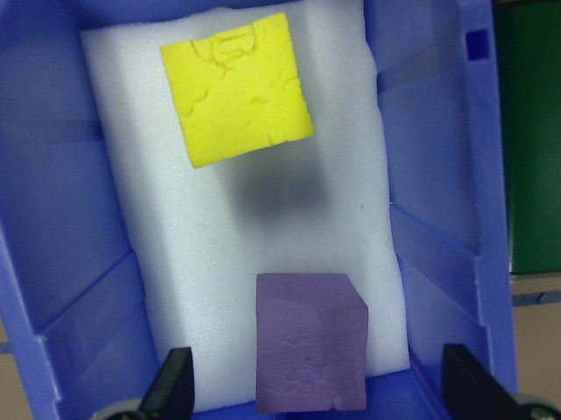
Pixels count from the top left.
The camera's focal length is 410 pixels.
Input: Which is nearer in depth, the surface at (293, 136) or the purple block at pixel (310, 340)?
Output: surface at (293, 136)
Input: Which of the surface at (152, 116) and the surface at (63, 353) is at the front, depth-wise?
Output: surface at (63, 353)
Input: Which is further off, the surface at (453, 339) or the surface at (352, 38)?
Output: surface at (352, 38)
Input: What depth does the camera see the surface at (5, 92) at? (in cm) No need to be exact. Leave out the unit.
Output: 17
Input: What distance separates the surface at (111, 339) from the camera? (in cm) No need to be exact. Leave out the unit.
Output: 21
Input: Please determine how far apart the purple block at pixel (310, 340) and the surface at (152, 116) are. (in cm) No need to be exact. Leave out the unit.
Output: 16
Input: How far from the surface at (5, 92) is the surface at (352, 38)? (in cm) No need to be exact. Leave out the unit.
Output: 18
